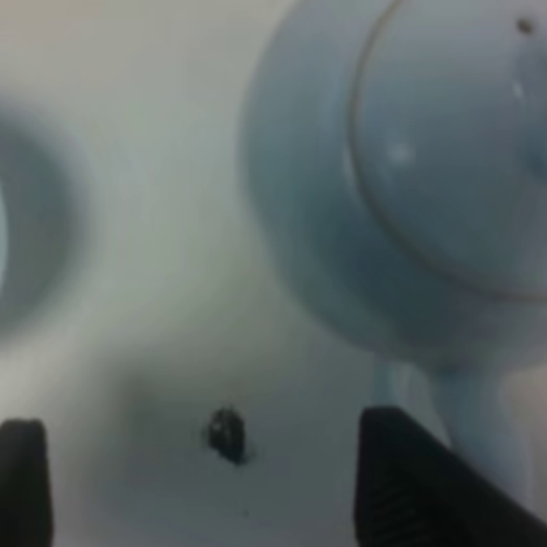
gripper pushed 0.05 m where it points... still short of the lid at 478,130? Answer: Yes.
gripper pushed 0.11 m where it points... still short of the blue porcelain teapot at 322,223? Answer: No.
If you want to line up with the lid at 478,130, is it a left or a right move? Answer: I'm going with right.
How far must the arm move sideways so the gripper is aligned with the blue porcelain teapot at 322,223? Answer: I'd say 1.2 in right.
